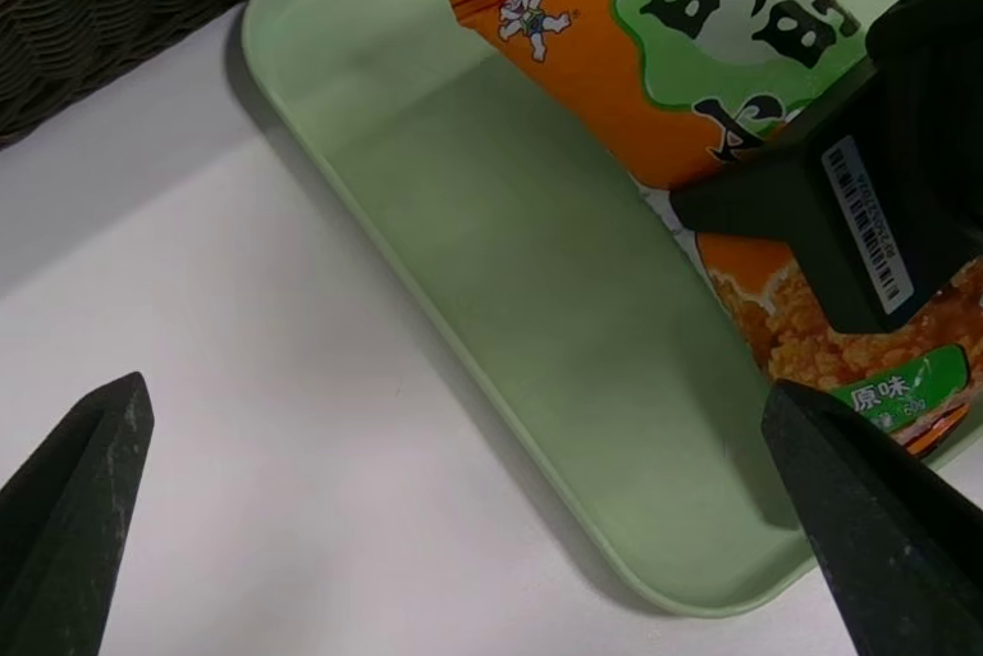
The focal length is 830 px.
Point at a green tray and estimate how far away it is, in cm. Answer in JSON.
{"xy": [497, 206], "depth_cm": 28.4}
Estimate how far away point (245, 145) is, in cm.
29.0
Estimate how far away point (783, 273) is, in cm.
23.5
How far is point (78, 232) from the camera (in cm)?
28.3
